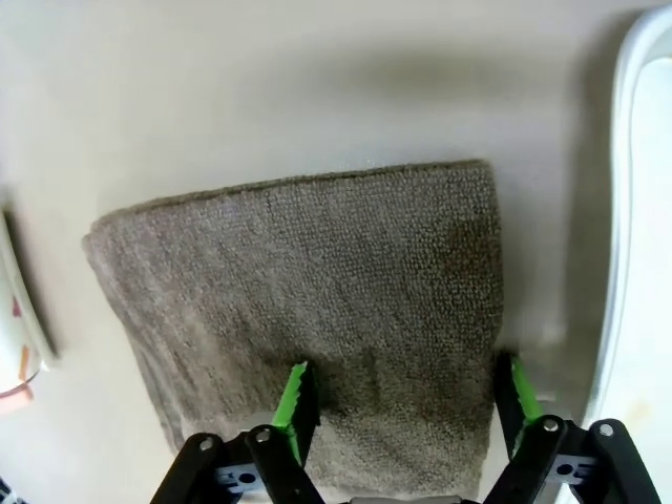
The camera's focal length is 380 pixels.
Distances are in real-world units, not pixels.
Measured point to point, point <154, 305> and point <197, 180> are 0.056 meters apart.
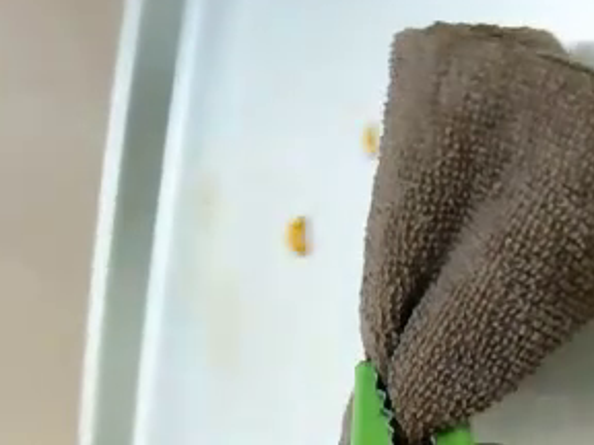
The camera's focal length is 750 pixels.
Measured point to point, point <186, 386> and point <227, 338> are 0.038 meters apart.
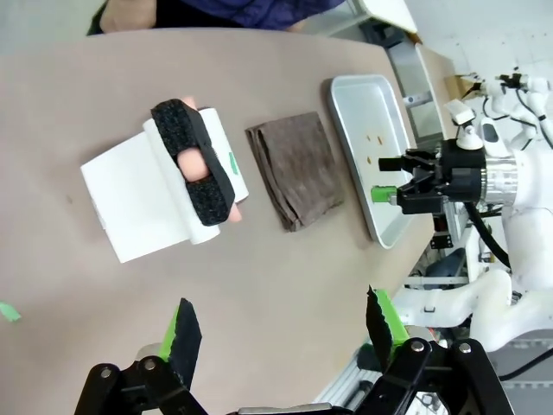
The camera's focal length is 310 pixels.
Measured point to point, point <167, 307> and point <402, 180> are 0.662 meters apart.
